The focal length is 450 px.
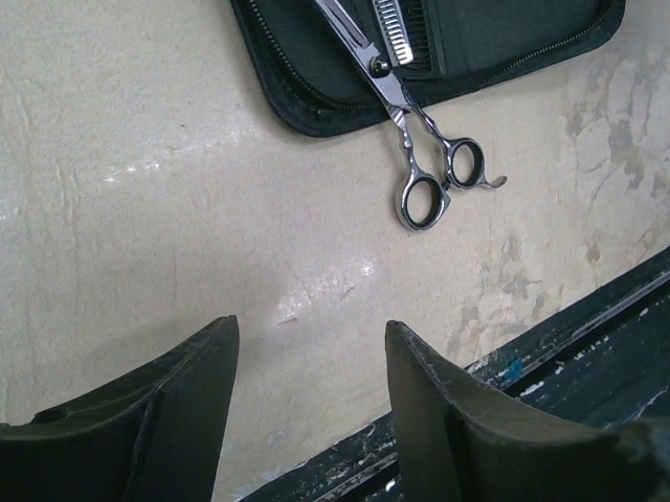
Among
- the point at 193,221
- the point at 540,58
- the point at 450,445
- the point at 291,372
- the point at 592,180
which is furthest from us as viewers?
the point at 592,180

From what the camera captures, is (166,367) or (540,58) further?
(540,58)

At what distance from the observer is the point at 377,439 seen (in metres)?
0.215

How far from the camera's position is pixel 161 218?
0.165 m

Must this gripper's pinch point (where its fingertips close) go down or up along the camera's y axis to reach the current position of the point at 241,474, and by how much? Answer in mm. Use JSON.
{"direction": "down", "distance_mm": 68}

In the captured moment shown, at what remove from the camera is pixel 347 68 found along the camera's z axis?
0.186m

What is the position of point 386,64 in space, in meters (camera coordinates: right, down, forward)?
(0.022, -0.080, 0.192)

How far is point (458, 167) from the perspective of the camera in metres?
0.225

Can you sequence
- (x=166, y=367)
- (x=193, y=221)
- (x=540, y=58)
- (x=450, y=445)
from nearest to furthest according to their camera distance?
(x=450, y=445), (x=166, y=367), (x=193, y=221), (x=540, y=58)

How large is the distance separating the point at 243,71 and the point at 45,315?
0.372 ft

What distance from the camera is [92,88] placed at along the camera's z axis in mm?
152

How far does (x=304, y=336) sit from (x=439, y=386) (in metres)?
0.113

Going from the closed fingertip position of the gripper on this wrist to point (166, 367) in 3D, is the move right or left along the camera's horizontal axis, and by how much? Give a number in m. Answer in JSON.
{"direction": "left", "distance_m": 0.029}

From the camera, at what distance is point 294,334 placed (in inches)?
7.58

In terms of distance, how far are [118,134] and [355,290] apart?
0.373 ft

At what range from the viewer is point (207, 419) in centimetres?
10.6

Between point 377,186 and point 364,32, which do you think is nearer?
point 364,32

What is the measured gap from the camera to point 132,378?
92mm

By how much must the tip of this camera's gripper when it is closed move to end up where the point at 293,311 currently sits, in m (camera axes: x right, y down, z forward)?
(-0.010, 0.000, 0.043)

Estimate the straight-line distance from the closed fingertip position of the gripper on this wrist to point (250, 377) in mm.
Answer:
53

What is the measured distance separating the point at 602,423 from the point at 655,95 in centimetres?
22.0

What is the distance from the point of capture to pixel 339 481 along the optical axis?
207 mm

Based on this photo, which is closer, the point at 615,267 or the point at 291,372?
the point at 291,372

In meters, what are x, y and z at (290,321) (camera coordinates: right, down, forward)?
(-0.019, 0.030, 0.191)

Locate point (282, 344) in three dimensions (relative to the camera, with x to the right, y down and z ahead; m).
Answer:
(-0.022, 0.040, 0.190)

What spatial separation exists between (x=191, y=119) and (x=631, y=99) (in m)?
0.277

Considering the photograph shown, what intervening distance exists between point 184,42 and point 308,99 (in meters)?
0.050
